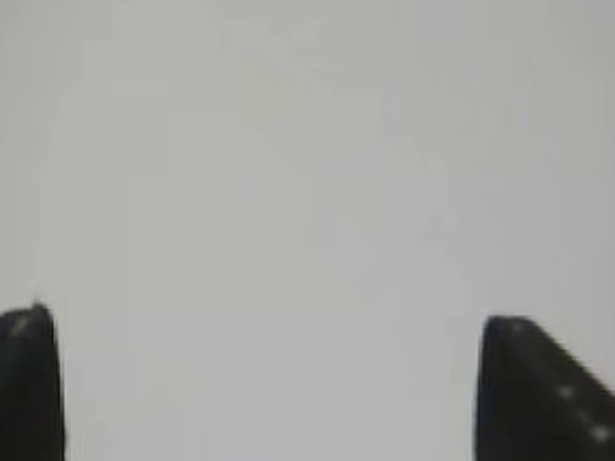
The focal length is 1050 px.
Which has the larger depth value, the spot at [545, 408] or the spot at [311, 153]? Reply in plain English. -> Of the spot at [545, 408] and the spot at [311, 153], the camera is farther from the spot at [311, 153].
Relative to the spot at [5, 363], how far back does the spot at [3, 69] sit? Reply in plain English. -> The range offset of the spot at [3, 69] beyond the spot at [5, 363] is 36.3 cm.
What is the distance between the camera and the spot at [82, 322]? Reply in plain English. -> The distance between the camera and the spot at [82, 322] comes out to 38.6 cm.
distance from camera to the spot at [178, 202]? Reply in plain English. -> Looking through the camera, the spot at [178, 202] is about 41.0 cm away.
